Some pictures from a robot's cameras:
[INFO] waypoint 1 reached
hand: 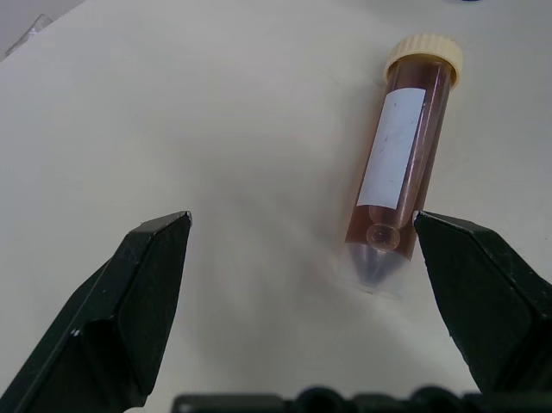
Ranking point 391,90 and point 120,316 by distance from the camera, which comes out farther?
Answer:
Point 391,90
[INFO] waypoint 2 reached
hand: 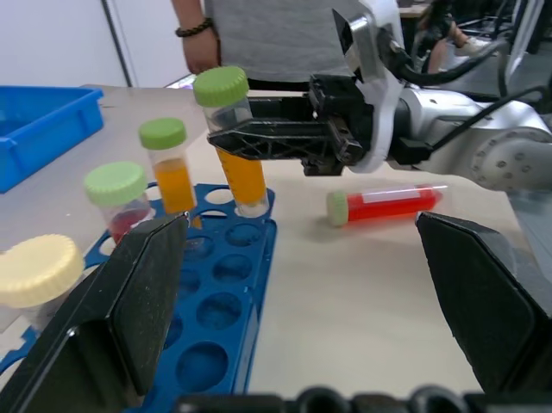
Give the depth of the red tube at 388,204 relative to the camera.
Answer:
31.6 cm
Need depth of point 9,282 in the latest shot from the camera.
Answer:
13.5 cm
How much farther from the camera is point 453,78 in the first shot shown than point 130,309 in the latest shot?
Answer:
8.7 cm
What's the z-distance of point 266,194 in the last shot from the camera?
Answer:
28.1 cm
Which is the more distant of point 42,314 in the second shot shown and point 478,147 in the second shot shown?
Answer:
Point 478,147 in the second shot shown
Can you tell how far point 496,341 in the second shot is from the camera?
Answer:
6.8 cm
